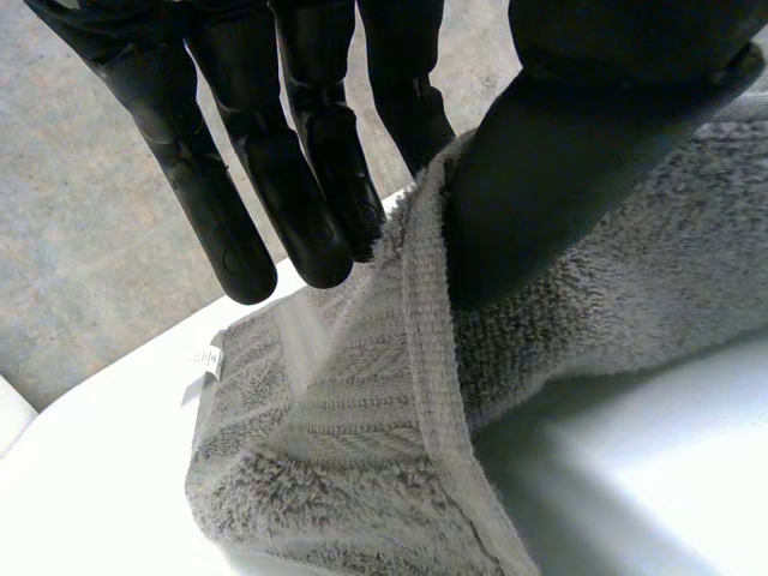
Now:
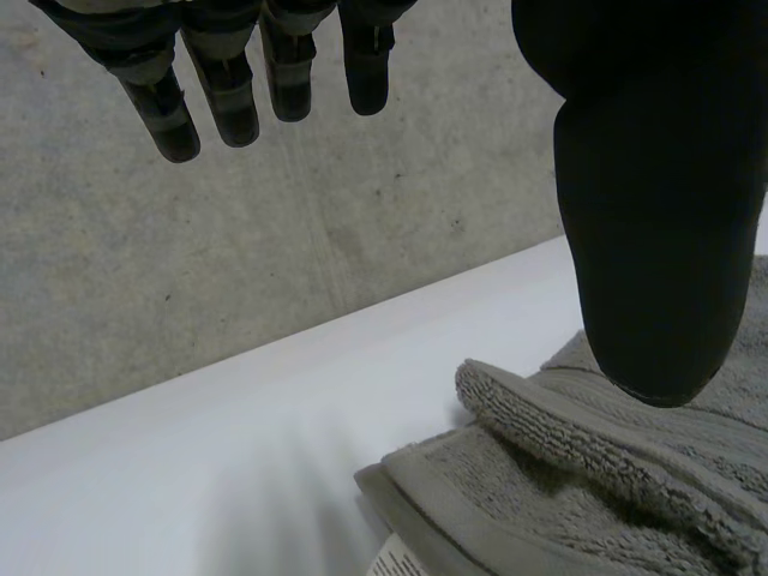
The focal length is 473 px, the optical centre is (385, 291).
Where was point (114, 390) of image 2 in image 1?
[211, 294]
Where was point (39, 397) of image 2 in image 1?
[152, 309]
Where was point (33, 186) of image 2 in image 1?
[96, 121]
